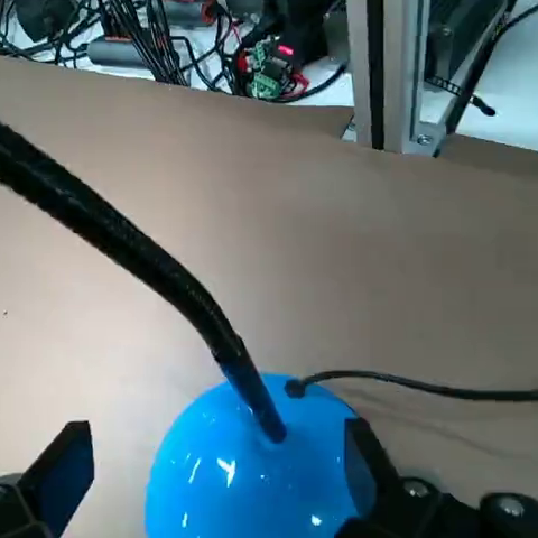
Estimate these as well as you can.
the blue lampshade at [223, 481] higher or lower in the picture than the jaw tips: Lower
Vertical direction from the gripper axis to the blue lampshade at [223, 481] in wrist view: Down
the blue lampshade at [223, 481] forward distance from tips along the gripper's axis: 72 mm
